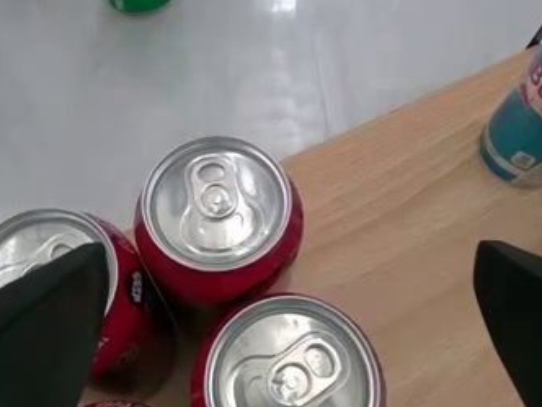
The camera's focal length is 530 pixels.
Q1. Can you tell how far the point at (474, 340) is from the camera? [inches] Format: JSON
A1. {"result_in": 12}

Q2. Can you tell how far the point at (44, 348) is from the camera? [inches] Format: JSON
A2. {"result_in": 3}

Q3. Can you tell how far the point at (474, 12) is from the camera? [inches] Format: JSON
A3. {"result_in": 18}

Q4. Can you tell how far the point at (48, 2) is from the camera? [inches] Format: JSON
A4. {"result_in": 18}

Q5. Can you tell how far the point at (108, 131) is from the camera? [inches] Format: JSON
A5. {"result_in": 15}

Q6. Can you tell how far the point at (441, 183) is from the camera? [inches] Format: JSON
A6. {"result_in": 13}

